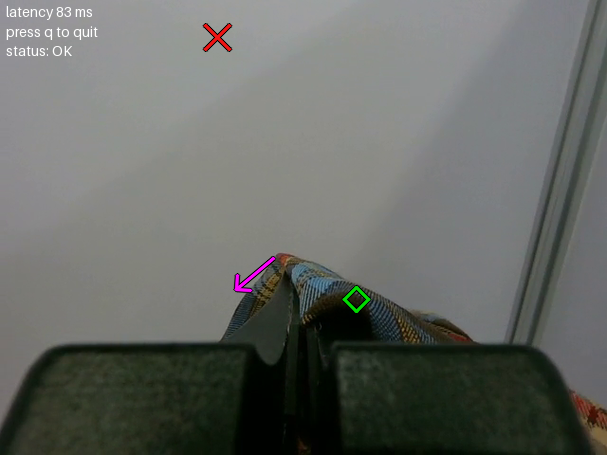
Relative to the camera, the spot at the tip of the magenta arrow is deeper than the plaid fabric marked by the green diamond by 366 millimeters.
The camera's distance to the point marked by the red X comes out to 391 millimeters.
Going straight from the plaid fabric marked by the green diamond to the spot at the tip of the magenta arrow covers 383 millimeters.
